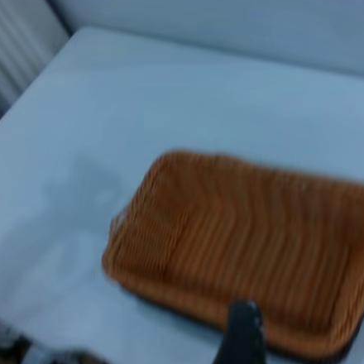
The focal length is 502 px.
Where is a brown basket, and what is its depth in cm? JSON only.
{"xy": [255, 235], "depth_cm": 68.1}
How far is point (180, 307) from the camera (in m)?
0.550
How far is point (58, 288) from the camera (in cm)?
74.9
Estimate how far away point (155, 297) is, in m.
0.564
